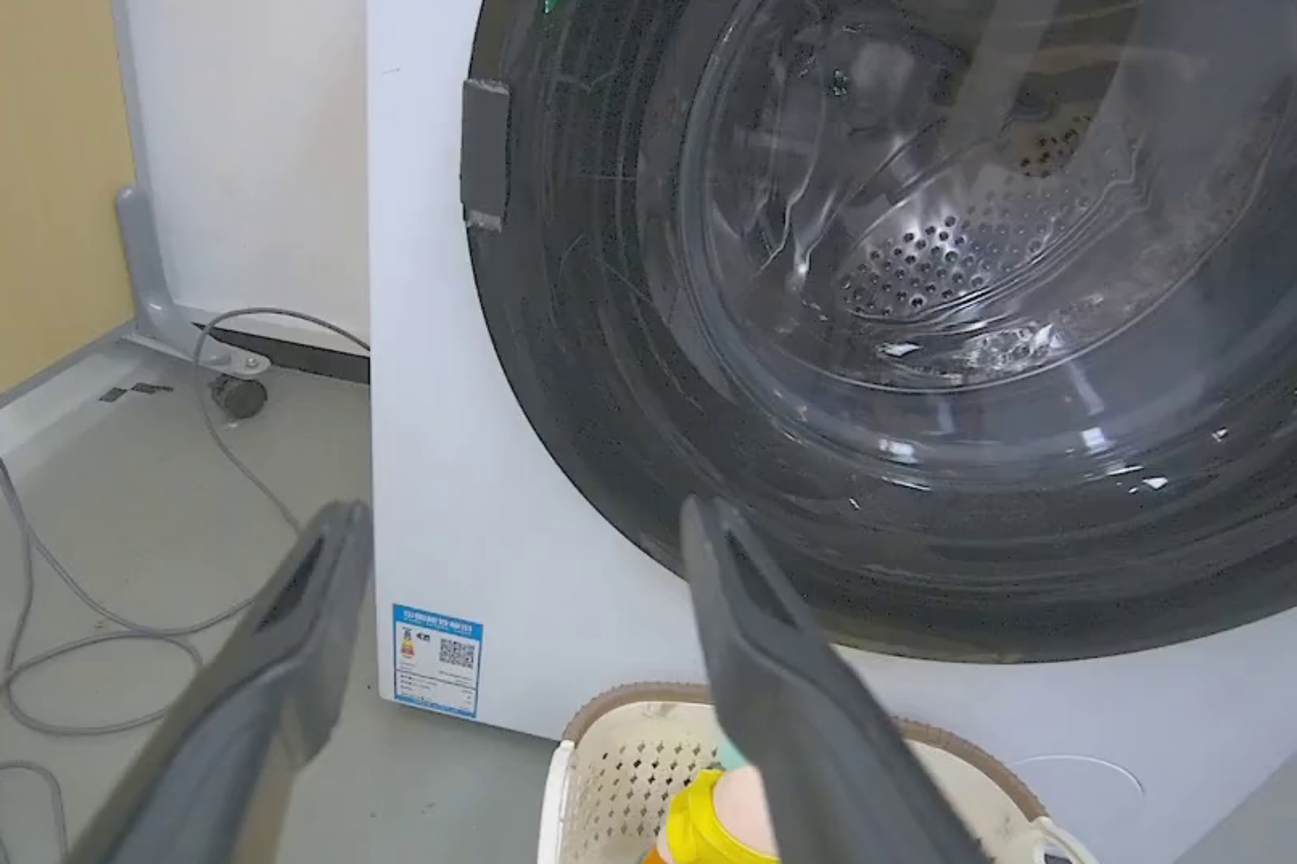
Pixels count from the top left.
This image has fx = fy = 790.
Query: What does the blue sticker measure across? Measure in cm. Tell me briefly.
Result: About 6.9 centimeters across.
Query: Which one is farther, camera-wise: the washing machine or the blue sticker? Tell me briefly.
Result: The blue sticker.
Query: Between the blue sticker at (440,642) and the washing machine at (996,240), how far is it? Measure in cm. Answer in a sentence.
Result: The distance is about 43.7 centimeters.
